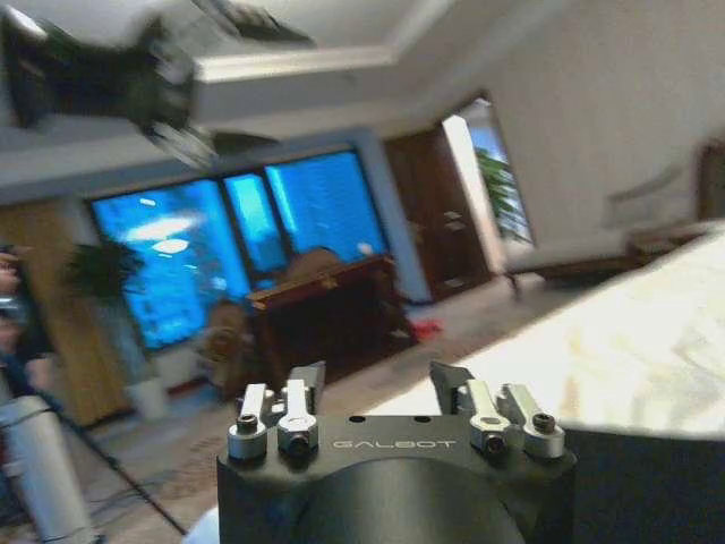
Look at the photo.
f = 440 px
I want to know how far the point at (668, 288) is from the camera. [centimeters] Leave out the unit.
69.6
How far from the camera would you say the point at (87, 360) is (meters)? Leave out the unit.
3.817
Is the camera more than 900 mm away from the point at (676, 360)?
no
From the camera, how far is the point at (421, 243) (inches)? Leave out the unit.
198.7
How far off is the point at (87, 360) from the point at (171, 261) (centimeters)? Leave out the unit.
111.3
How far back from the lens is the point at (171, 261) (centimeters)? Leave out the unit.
417.4
